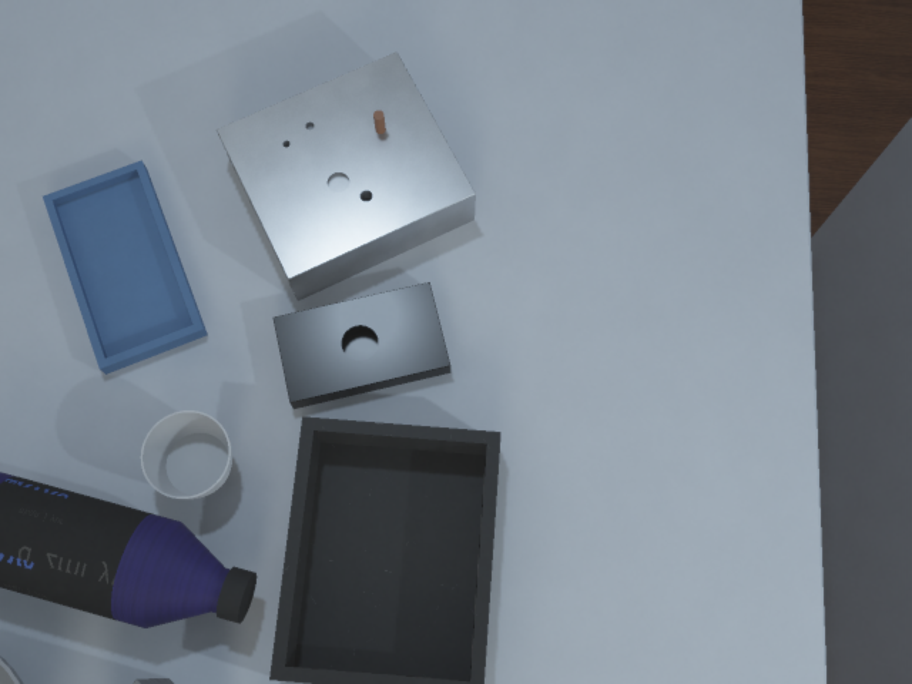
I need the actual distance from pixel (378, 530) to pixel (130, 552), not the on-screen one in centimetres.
Around 14.8 cm.

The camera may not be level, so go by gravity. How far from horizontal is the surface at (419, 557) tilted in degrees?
Around 0 degrees.

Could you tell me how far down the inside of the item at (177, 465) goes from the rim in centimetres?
Around 3.1 cm.

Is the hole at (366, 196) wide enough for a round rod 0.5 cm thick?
Yes.

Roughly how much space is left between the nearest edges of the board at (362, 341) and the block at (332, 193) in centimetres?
Around 1.3 cm.

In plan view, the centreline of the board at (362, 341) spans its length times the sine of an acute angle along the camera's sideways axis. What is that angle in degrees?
Around 76 degrees.

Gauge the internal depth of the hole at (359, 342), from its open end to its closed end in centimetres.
Around 1.3 cm.

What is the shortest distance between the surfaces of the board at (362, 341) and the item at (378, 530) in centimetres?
Around 1.6 cm.

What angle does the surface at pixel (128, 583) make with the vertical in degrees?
Around 71 degrees.

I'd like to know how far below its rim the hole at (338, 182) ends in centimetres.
Around 0.5 cm.

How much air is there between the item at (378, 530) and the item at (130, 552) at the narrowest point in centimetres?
Around 1.7 cm.

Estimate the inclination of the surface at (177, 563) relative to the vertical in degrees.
Around 56 degrees.

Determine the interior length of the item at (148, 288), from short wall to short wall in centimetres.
Around 12.0 cm.

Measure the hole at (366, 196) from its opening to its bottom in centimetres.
Around 1.2 cm.

